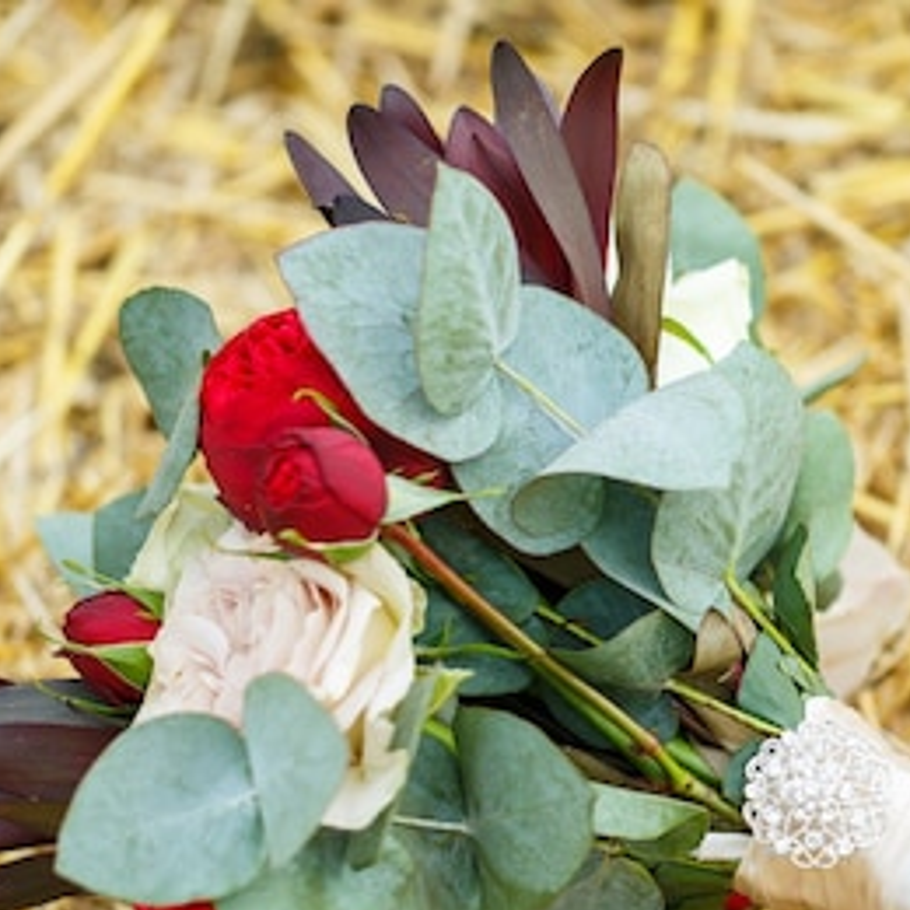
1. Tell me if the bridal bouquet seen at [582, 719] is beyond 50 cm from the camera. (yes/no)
yes
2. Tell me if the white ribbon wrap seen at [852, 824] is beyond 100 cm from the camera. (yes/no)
no
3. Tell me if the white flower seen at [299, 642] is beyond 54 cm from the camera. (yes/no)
yes
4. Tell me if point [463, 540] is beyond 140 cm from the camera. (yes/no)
no
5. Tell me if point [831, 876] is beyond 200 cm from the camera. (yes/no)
no
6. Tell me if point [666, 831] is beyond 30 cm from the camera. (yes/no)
yes
